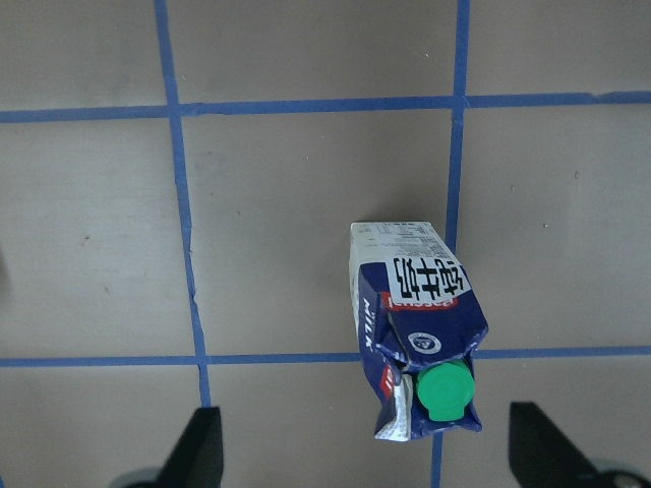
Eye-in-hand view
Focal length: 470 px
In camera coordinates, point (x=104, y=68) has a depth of 352 mm.
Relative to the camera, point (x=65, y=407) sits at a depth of 471 mm.
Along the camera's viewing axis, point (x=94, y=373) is 454 mm out.
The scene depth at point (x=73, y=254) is 409 mm.
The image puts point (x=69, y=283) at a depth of 419 mm.
